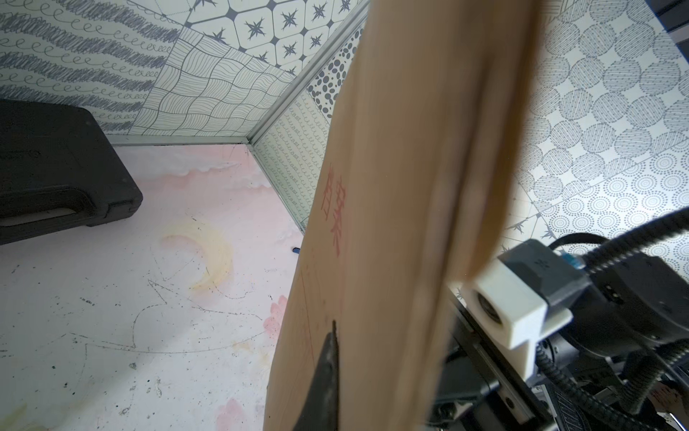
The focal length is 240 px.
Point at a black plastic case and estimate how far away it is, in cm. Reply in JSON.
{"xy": [55, 168], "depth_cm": 34.7}
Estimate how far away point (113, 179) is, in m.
0.40
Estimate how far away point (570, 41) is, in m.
0.53
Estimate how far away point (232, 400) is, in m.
0.43
